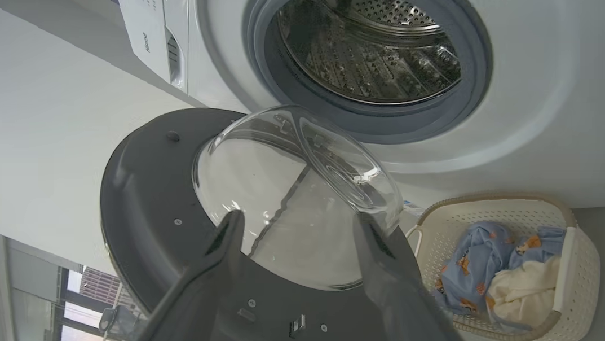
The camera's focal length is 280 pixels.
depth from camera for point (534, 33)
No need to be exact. The camera is 10 inches from point (534, 33).
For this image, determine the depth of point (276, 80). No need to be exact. Close to 19 inches.
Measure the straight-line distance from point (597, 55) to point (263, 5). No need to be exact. It comes to 13 inches.
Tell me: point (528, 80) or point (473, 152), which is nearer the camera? Looks like point (528, 80).
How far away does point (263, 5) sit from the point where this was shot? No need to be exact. Estimated at 13 inches.
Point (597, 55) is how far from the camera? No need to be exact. Close to 10 inches.
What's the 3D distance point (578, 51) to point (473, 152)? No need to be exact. Looks like 9 inches.
